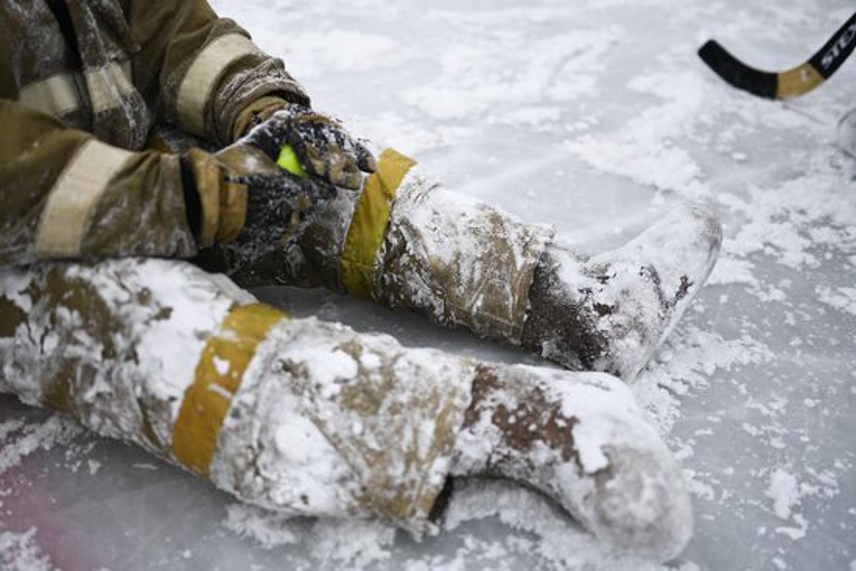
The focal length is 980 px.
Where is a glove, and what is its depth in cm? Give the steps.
Location: (246, 201)
Opposite edges: (185, 189), (308, 215)
Size in the image = sqrt((308 - 185)^2 + (215 - 189)^2) = 126 px
Actual size ≈ 14.6 cm
Depth = focal length * actual size / size in the image = 980 * 14.6 / 126 = 113.6 cm
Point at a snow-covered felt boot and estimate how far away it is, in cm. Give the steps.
Location: (579, 453)
Opposite edges: (473, 385), (691, 528)
Size in the image = sqrt((691 - 473)^2 + (528 - 385)^2) = 261 px
Actual size ≈ 27.5 cm
Depth = focal length * actual size / size in the image = 980 * 27.5 / 261 = 103.3 cm
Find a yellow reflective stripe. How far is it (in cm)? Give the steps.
Location: (218, 383)
Opposite edges: (182, 464), (256, 304)
Size in the image = sqrt((256 - 182)^2 + (464 - 304)^2) = 176 px
Actual size ≈ 18.4 cm
Depth = focal length * actual size / size in the image = 980 * 18.4 / 176 = 102.5 cm
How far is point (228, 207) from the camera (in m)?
1.114
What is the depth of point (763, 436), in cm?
123.1
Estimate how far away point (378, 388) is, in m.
1.038
